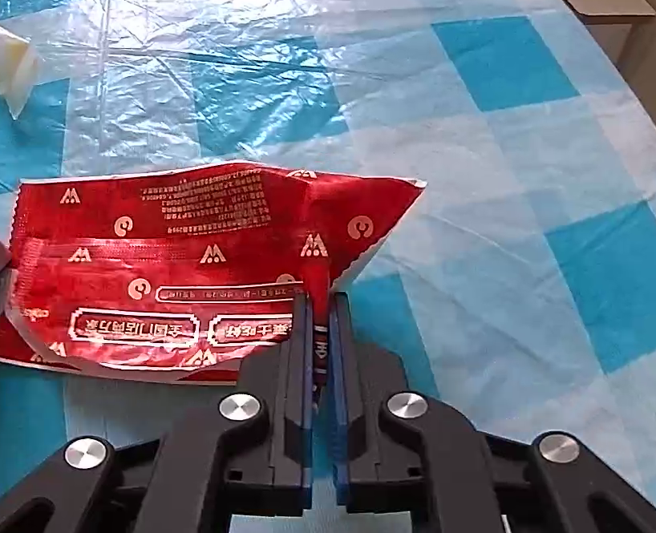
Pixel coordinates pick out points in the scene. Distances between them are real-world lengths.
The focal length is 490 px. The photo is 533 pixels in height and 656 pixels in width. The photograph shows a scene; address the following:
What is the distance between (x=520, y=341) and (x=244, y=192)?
96 mm

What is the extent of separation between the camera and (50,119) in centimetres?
17.1

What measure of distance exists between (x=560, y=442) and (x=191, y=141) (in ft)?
0.501

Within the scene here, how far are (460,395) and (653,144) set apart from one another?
0.147m

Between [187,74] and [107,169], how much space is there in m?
0.053

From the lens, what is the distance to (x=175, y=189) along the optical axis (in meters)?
0.135

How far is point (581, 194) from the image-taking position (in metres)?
0.172

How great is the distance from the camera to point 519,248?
0.162 metres

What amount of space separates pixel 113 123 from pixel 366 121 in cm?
9.8

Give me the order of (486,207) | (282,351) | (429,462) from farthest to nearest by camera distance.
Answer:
(486,207) → (282,351) → (429,462)

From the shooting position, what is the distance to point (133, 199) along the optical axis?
138 mm

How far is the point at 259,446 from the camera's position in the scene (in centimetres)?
7.7

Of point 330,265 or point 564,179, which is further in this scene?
point 564,179

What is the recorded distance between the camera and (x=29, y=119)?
6.70 inches

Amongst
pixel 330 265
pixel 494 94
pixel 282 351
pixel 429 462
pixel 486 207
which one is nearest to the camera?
pixel 429 462

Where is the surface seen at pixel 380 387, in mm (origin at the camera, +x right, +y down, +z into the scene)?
(10, 22, 89)

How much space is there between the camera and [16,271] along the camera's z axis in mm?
139

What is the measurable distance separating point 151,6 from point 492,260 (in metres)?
0.188

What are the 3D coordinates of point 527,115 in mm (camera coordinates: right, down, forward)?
(84, -60, 187)

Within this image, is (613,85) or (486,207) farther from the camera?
(613,85)

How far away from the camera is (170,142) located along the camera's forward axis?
0.170m

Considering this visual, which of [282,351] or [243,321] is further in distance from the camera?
[243,321]

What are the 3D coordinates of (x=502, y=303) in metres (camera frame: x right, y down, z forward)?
(0.056, 0.013, 0.153)
